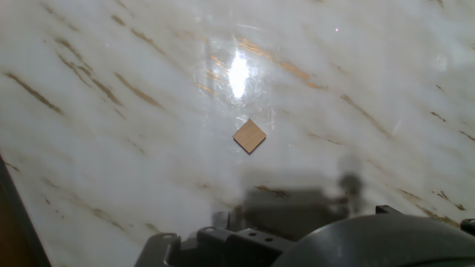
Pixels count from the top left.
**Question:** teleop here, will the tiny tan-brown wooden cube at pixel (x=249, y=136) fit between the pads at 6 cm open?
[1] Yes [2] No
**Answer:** 1

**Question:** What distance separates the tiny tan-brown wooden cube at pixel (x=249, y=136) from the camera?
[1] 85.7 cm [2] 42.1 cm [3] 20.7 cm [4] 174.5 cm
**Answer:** 2

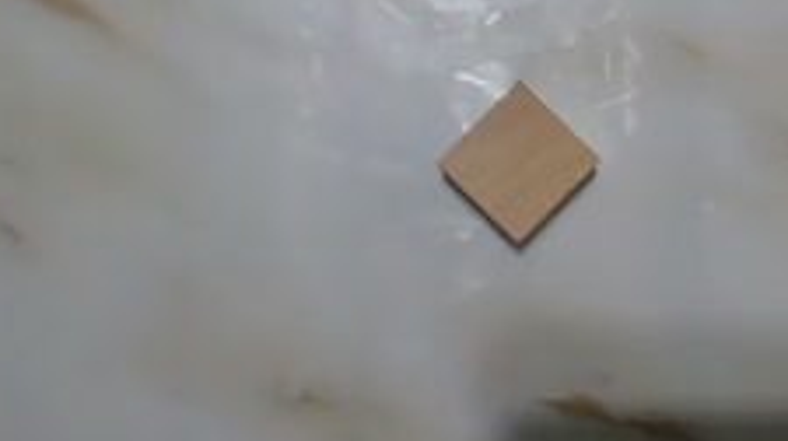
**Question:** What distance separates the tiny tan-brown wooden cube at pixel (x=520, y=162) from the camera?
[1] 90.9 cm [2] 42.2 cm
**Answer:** 2

